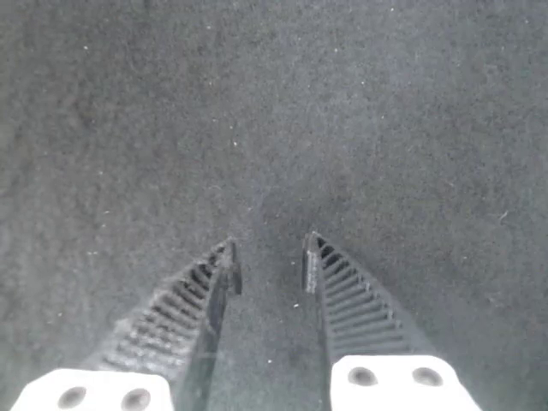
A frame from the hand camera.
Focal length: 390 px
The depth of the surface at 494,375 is 13.7 cm.
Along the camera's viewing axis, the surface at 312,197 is 14.0 cm out.
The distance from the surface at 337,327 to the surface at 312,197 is 5.8 cm.
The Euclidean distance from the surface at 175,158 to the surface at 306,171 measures 4.8 cm.
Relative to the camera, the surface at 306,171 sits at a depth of 14.0 cm.
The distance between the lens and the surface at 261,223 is 14.1 cm.
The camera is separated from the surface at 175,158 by 14.3 cm.
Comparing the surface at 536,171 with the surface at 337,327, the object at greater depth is the surface at 536,171.
